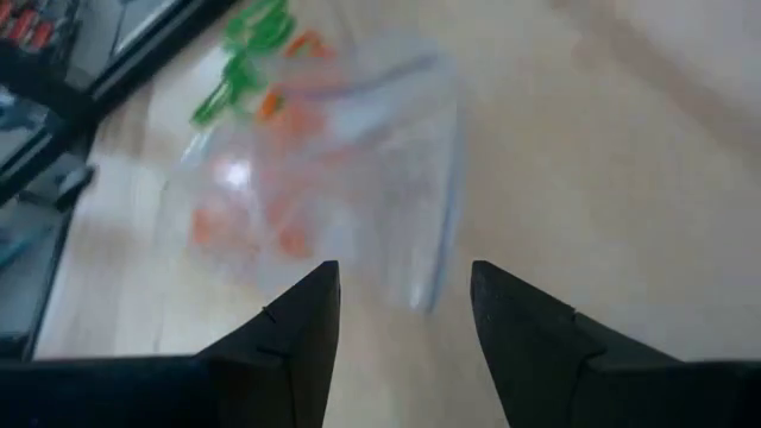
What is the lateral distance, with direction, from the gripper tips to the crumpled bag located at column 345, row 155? 2.9 centimeters to the left
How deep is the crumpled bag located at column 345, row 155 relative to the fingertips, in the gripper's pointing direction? 10.6 centimeters
